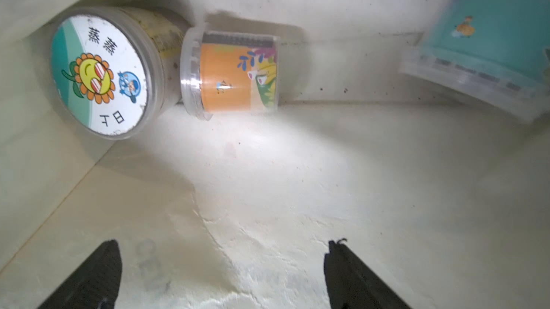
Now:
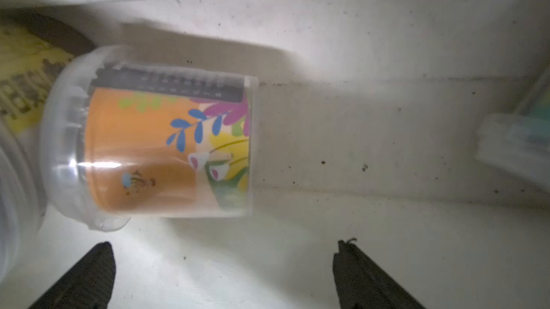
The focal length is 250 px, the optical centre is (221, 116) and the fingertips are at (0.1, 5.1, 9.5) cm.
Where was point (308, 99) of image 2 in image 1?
[312, 52]
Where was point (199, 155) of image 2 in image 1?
[252, 72]
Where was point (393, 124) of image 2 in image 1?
[363, 64]
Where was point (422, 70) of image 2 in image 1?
[377, 30]
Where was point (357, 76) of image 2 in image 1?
[341, 36]
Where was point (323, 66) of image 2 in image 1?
[320, 31]
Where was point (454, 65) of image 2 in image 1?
[395, 26]
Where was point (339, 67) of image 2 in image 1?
[330, 31]
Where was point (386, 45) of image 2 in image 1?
[356, 17]
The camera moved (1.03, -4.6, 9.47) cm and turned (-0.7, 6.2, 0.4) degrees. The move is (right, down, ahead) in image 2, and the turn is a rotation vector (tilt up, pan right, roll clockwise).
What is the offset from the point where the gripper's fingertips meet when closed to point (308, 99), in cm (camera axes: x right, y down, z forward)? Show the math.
In image 1: (312, 52)
Lens distortion: small, but non-square pixels can throw off triangulation
Depth ≈ 11.9 cm
Right of the camera = (x - centre x) · depth / focal length = (308 - 221) · 11.9 / 250 = 4.1 cm
Down from the camera = (y - centre y) · depth / focal length = (99 - 116) · 11.9 / 250 = -0.8 cm
From the fingertips = (right, down, depth) - fingertips = (4.1, -0.8, 11.9) - (0.1, 5.1, 9.5) = (4.0, -5.9, 2.4) cm
Would closing now pinch that exact spot? no
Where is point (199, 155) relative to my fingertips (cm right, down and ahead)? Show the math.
In image 1: (252, 72)
Lens distortion: small, but non-square pixels can throw off triangulation
Depth ≈ 7.8 cm
Right of the camera = (x - centre x) · depth / focal length = (199 - 221) · 7.8 / 250 = -0.7 cm
Down from the camera = (y - centre y) · depth / focal length = (155 - 116) · 7.8 / 250 = 1.2 cm
From the fingertips = (right, down, depth) - fingertips = (-0.7, 1.2, 7.8) - (0.1, 5.1, 9.5) = (-0.8, -3.9, -1.7) cm
Would closing now pinch that exact spot? no
